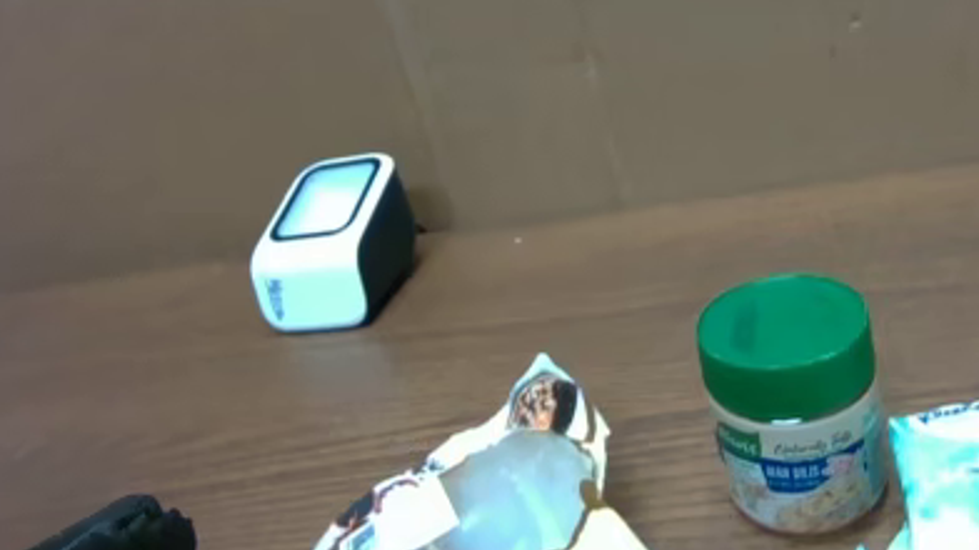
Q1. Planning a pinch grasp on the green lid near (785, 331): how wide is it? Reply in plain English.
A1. It measures about 6.2 centimeters.

